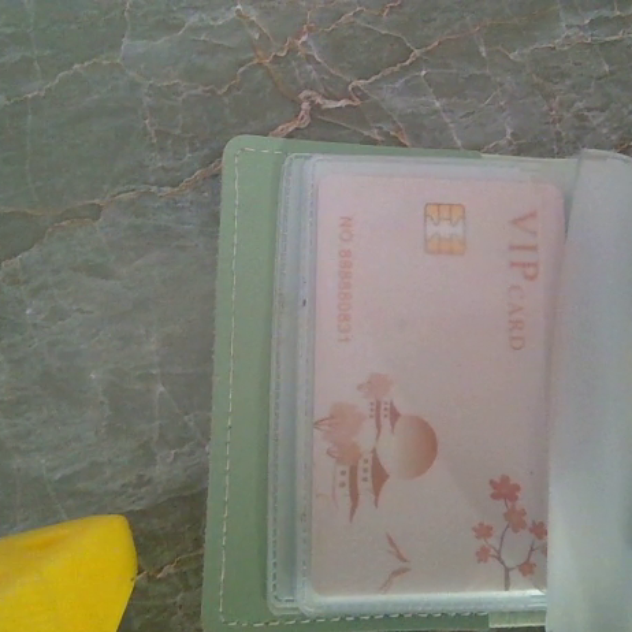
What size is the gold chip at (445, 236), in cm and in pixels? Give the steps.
True size ~ 1.1 cm
Endpoints: (445, 204), (445, 255)
Apparent size = 255 - 204 = 51 px
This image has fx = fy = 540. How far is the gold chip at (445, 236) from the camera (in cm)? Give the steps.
Depth = focal length * true size / apparent size = 540 * 1.1 / 51 = 11.6 cm
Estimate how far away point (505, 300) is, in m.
0.12
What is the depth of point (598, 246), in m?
0.12
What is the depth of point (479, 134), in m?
0.13
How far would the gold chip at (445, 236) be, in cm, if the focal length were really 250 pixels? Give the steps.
Depth = focal length * true size / apparent size = 250 * 1.1 / 51 = 5.4 cm
